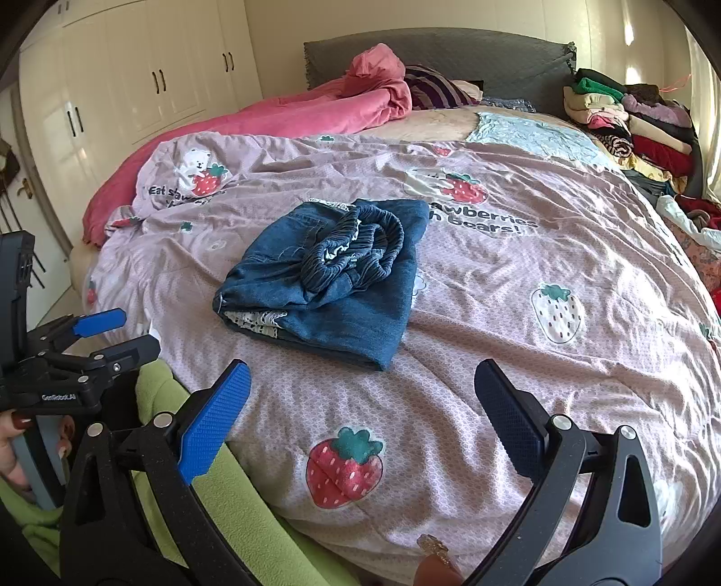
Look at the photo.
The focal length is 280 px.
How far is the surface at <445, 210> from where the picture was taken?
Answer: 36.8 centimeters
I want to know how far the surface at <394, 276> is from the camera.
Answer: 25.2 centimeters
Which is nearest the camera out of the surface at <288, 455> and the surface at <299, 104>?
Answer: the surface at <288, 455>
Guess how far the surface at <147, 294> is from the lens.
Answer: 33.0 centimeters
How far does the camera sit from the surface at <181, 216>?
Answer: 49.0 centimeters
